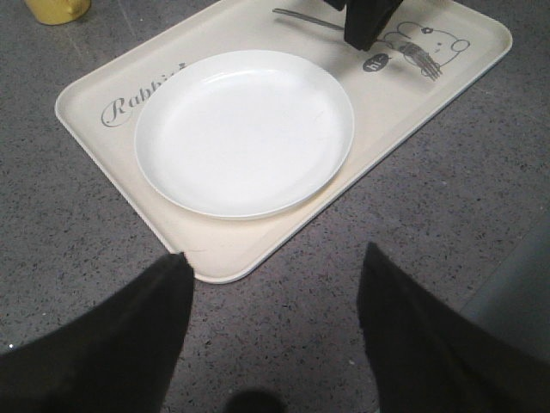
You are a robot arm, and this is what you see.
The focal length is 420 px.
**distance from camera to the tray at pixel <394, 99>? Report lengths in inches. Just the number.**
15.1

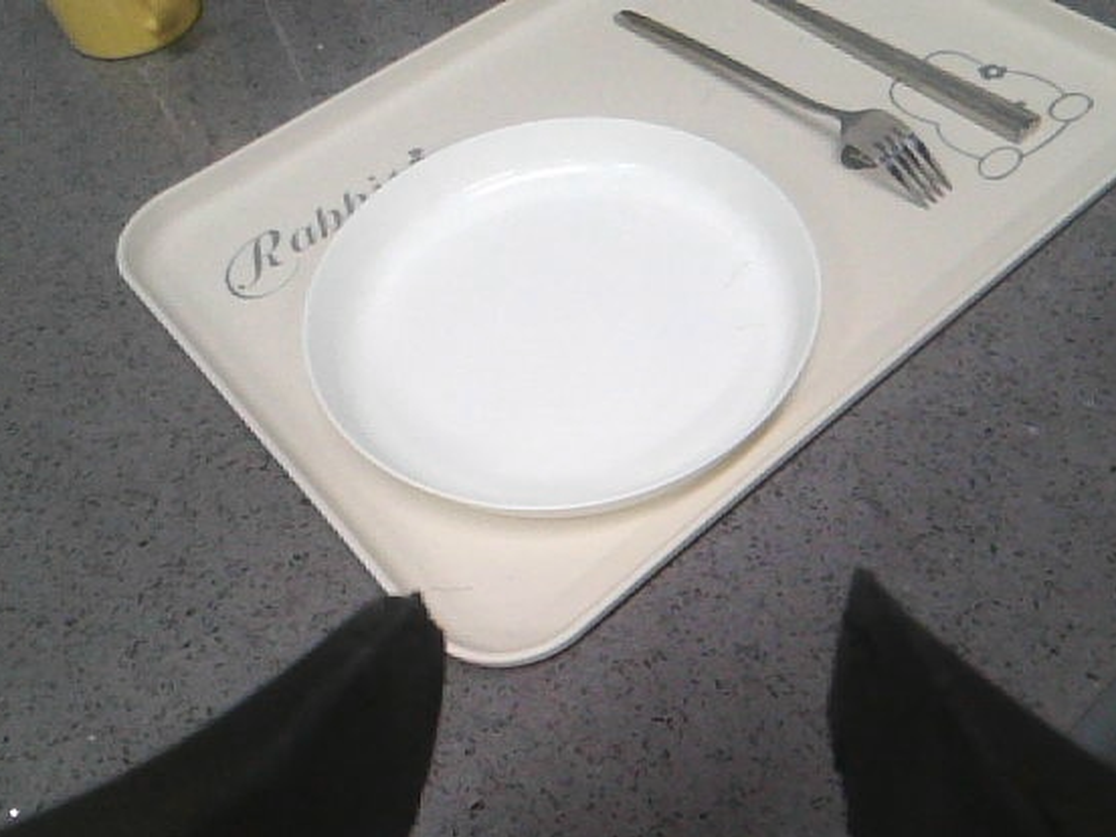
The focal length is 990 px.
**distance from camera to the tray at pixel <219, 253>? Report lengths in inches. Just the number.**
15.8

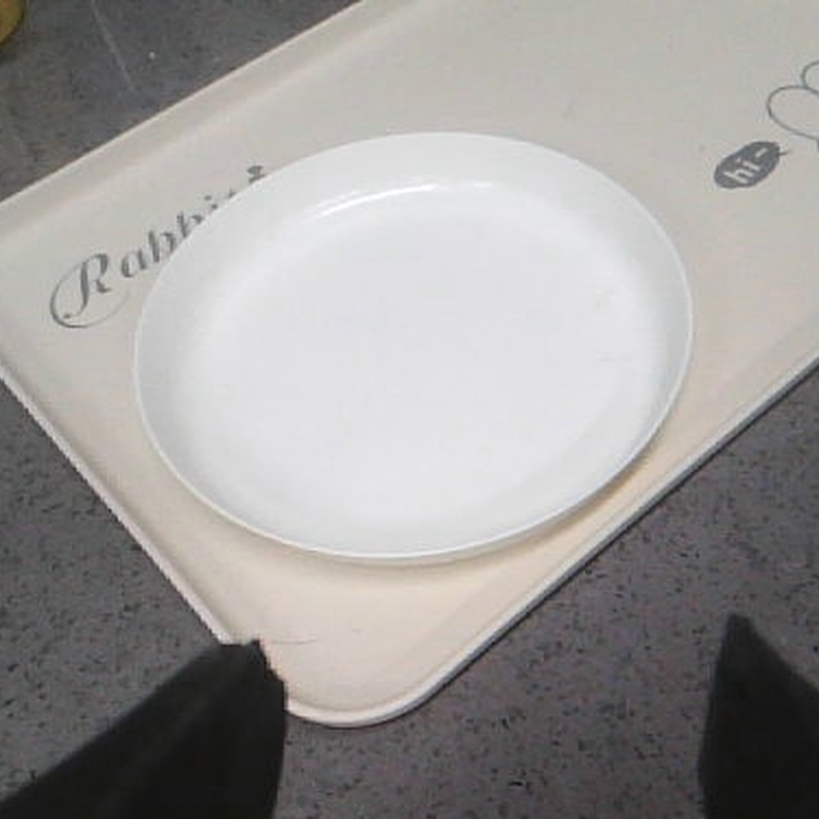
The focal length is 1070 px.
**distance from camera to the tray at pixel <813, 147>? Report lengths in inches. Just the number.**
16.3

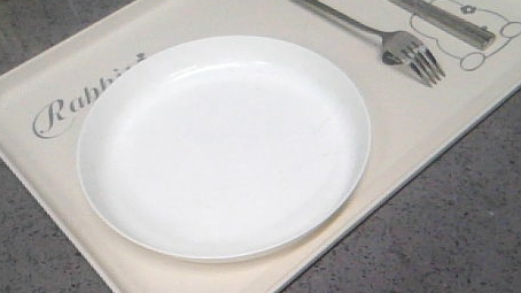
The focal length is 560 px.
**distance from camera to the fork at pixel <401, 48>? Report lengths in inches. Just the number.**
16.1

